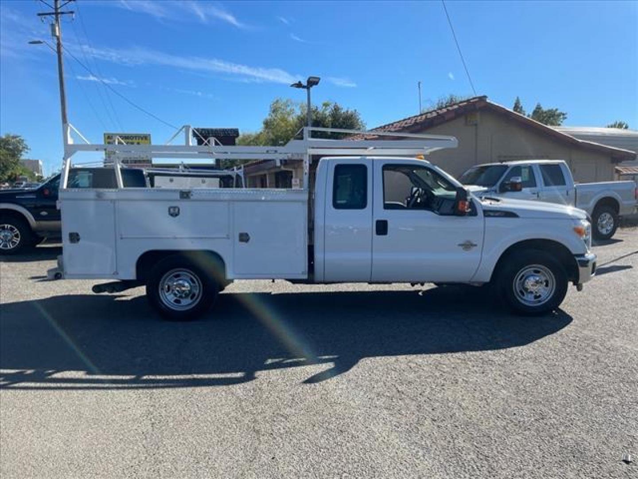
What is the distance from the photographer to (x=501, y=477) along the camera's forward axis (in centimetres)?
319

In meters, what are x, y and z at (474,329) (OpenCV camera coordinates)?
(1.85, 1.07, 6.16)

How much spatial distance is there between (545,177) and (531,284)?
7.06 metres

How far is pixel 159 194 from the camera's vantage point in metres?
6.30

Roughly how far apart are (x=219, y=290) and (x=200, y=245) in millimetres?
702

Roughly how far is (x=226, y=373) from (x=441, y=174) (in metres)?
3.62

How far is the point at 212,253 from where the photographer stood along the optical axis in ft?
21.3

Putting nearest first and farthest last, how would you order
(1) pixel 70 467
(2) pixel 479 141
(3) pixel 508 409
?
(1) pixel 70 467 → (3) pixel 508 409 → (2) pixel 479 141

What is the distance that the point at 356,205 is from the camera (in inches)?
255

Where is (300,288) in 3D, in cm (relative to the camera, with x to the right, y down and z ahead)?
(-31, 82, 874)

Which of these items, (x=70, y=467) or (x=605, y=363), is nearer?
(x=70, y=467)

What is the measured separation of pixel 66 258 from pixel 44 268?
5.18 metres

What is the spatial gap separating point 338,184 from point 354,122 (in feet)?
122

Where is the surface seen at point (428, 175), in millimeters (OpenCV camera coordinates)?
(1406, -824, 6648)

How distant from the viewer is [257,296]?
8.07m

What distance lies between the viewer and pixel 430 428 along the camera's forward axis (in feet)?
12.4

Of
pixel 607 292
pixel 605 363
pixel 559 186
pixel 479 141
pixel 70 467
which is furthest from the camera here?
pixel 479 141

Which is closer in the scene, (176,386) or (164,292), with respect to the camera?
(176,386)

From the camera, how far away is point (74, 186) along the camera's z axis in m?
12.1

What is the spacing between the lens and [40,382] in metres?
4.79

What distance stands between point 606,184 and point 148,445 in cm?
1368

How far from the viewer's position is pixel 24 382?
4770mm

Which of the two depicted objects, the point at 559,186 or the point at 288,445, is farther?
the point at 559,186
